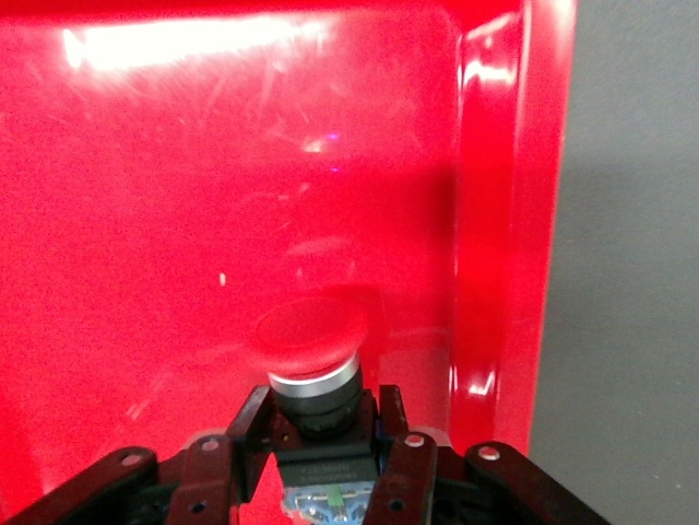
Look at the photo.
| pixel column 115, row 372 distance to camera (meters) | 0.181 |
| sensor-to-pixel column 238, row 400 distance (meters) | 0.187 |
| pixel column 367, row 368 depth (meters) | 0.182 |
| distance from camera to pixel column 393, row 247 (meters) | 0.164 |
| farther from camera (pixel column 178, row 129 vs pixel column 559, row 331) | pixel column 559, row 331 |
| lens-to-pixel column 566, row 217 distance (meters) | 0.162 |
